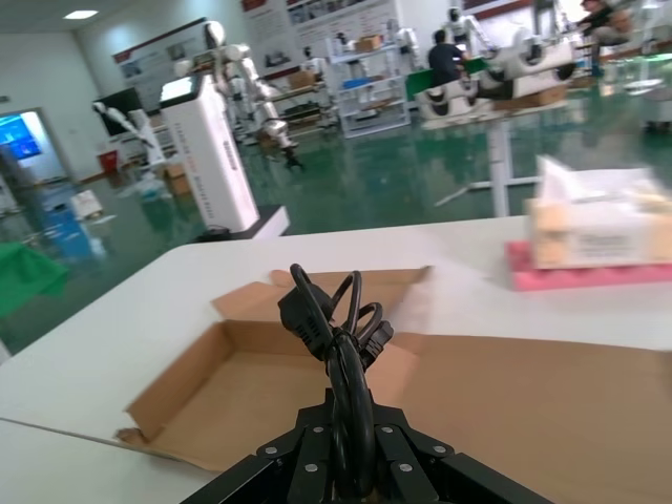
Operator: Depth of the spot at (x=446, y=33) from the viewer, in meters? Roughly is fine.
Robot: About 5.06 m.
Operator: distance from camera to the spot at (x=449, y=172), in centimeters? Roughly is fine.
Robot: About 341 cm.
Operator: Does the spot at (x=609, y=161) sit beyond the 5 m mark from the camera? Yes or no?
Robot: No.
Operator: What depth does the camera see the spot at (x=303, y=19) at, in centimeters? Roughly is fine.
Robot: About 634 cm.
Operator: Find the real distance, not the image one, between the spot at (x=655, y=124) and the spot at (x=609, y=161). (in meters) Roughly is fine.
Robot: About 0.49 m.
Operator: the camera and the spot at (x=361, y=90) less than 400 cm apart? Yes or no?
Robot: No.
